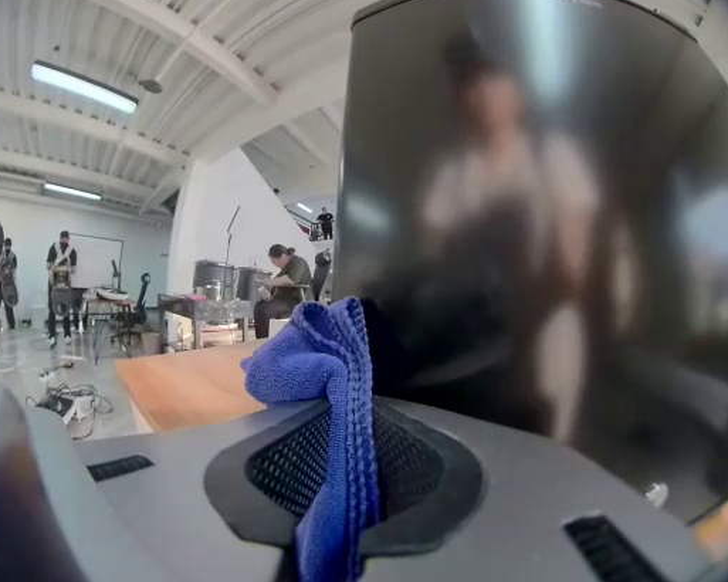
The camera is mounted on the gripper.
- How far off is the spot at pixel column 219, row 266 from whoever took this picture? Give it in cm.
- About 251.5 centimetres.
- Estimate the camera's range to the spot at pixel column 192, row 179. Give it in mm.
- I'd estimate 2093 millimetres.
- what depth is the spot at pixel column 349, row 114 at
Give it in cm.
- About 12.0 centimetres.
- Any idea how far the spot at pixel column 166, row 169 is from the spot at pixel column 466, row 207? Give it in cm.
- About 399.6 centimetres apart.
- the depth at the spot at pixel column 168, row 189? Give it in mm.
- The camera is 2521 millimetres from the spot at pixel column 168, row 189.
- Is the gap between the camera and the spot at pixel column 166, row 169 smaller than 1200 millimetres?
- No.
